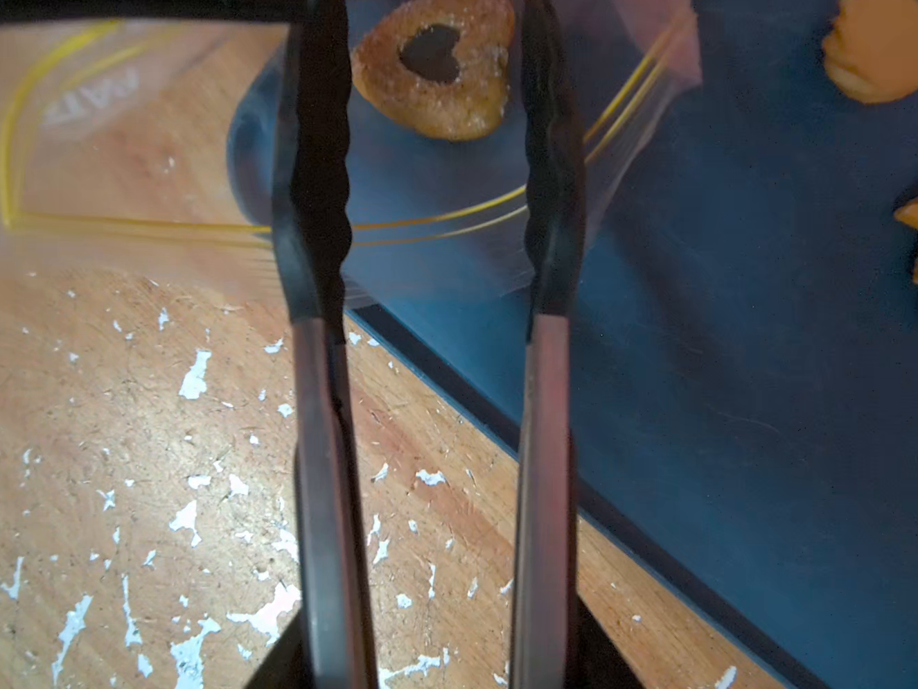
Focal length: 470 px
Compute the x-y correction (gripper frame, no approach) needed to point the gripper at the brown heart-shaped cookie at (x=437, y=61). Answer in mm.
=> 4 millimeters left, then 100 millimeters up
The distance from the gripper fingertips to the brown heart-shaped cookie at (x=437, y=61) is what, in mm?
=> around 167 millimeters
